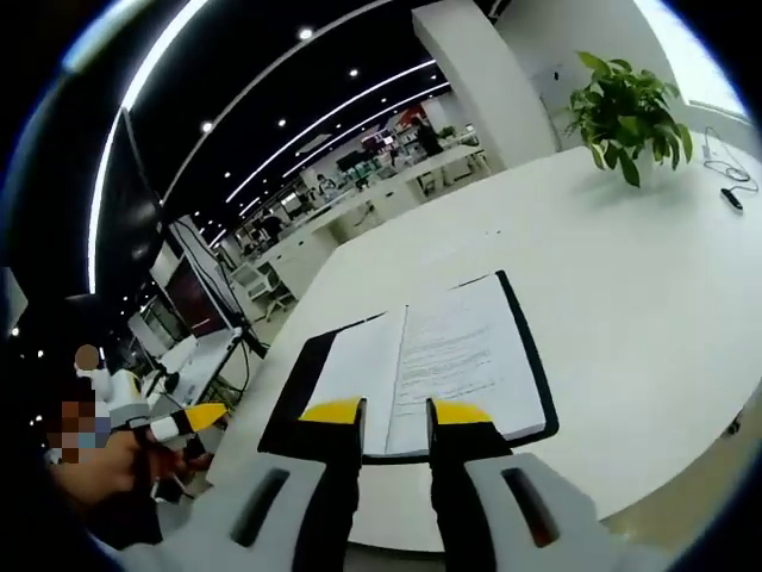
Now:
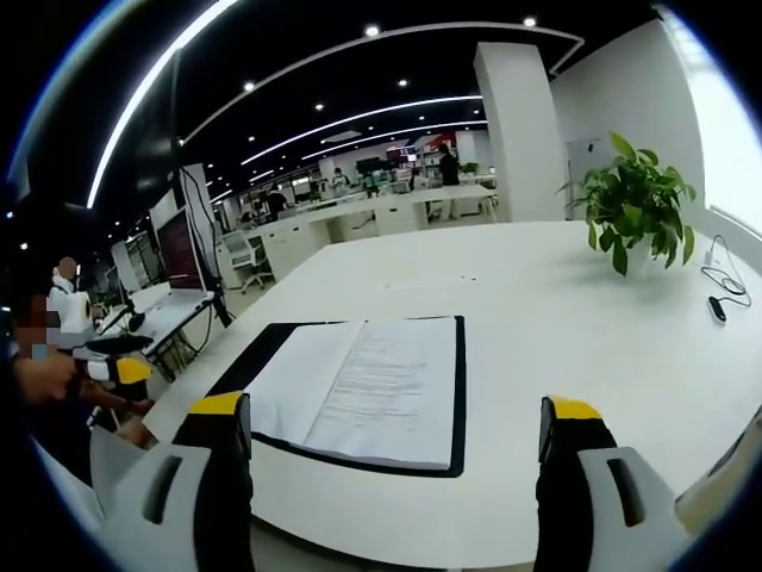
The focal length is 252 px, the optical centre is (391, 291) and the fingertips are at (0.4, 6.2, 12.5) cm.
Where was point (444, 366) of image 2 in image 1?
[505, 324]
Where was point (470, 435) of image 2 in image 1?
[554, 388]
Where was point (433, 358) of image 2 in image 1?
[491, 319]
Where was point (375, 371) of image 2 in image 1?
[436, 351]
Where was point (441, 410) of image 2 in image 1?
[518, 370]
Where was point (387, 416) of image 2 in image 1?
[465, 394]
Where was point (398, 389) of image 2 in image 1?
[466, 362]
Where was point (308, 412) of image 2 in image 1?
[380, 417]
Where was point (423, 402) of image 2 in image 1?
[496, 367]
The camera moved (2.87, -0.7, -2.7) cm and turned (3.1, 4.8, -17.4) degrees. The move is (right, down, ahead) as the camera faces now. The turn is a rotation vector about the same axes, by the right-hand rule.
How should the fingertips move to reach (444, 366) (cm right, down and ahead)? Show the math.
Match in image 1: (505, 324)
Lens distortion: too large to triangulate
Depth by eye: about 36.2 cm
Right of the camera: about 8.1 cm
Down from the camera: about 11.3 cm
From the fingertips = (right, down, depth) - fingertips = (8.1, 11.3, 36.2) - (0.4, 6.2, 12.5) = (7.7, 5.1, 23.7) cm
Between the fingers? no
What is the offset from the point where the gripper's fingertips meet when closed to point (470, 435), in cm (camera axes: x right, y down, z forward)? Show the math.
Match in image 1: (554, 388)
Lens distortion: too large to triangulate
Depth by eye: about 25.6 cm
Right of the camera: about 9.6 cm
Down from the camera: about 17.3 cm
From the fingertips = (right, down, depth) - fingertips = (9.6, 17.3, 25.6) - (0.4, 6.2, 12.5) = (9.2, 11.1, 13.1) cm
Between the fingers? no
